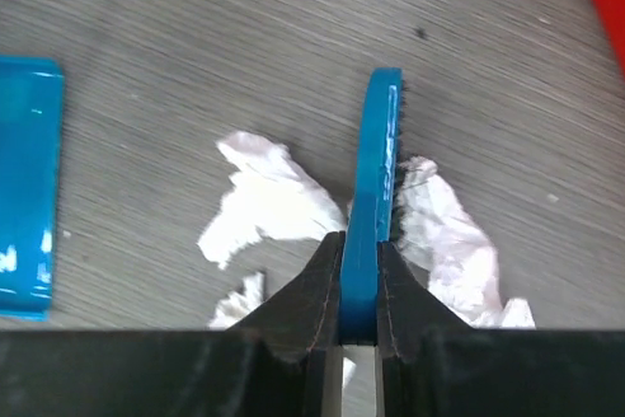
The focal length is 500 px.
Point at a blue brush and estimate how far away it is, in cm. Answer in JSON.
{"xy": [371, 226], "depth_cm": 13.8}
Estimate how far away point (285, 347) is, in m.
0.071
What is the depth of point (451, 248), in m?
0.243
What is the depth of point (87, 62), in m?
0.247
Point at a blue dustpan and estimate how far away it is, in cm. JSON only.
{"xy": [9, 94], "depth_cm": 24.6}
